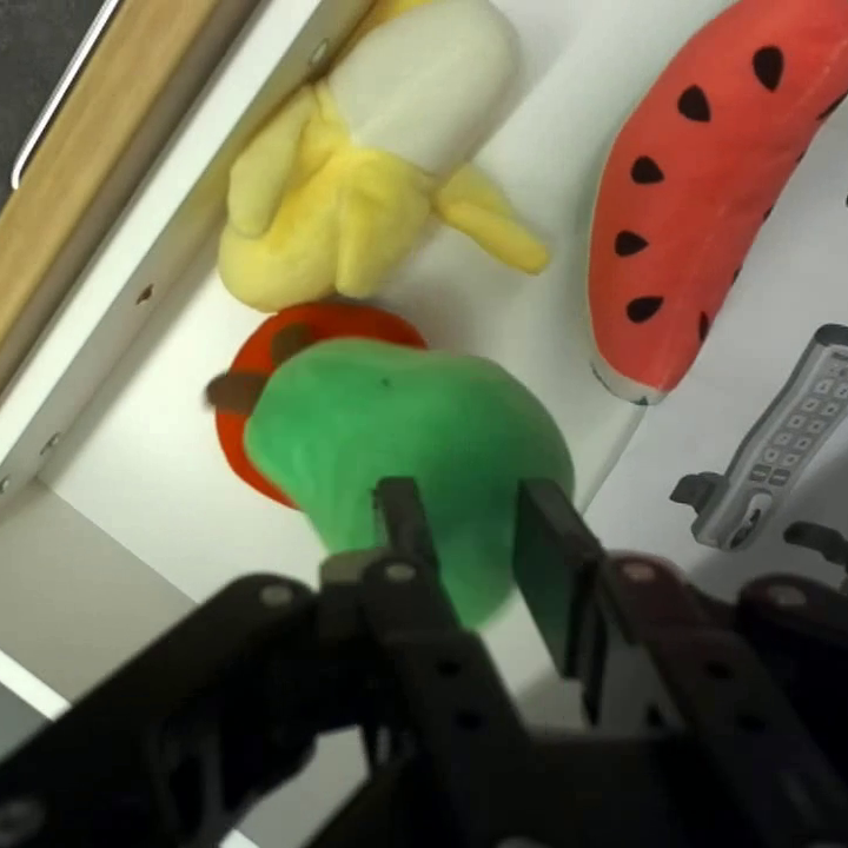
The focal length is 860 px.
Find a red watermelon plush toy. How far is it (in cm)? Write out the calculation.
Location: (707, 200)
Endpoints: (623, 123), (772, 210)
Apparent size = sqrt((772 - 623)^2 + (210 - 123)^2) = 173 px
True size ≈ 5.2 cm
Distance = focal length * true size / apparent size = 860 * 5.2 / 173 = 25.8 cm
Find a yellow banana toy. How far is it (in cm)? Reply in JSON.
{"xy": [359, 177], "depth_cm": 27.2}
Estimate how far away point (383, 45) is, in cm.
26.4
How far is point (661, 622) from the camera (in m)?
0.11
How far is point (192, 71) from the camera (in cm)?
21.5
